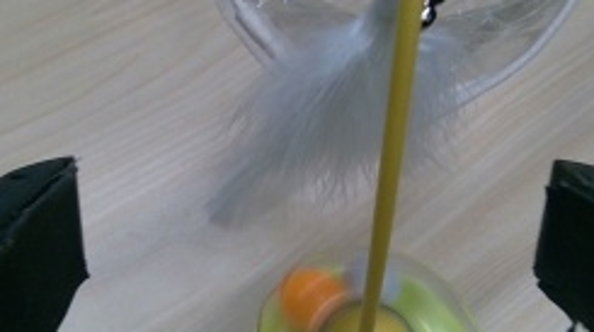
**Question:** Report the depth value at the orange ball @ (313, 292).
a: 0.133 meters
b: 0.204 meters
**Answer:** b

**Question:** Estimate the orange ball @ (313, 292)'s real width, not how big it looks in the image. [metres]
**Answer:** 0.024 meters

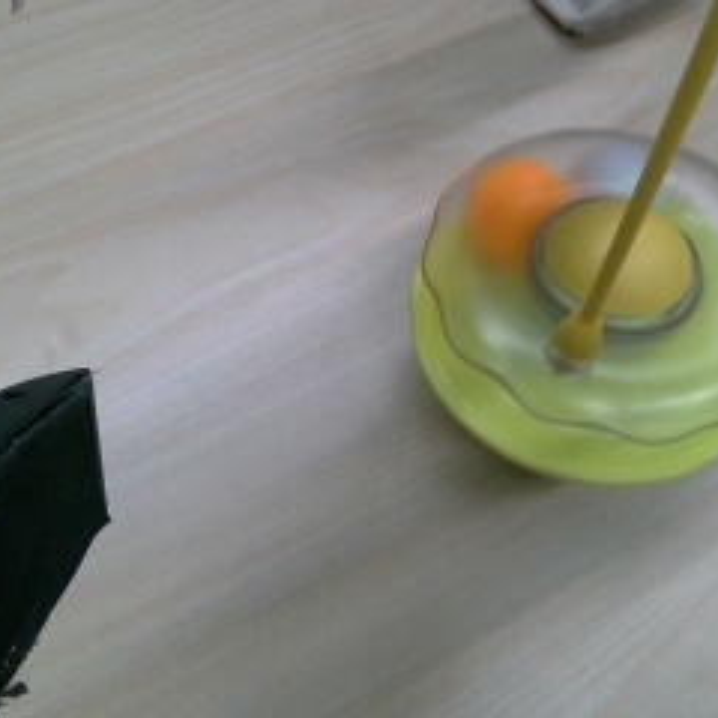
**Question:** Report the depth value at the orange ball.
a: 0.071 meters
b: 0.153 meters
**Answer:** b

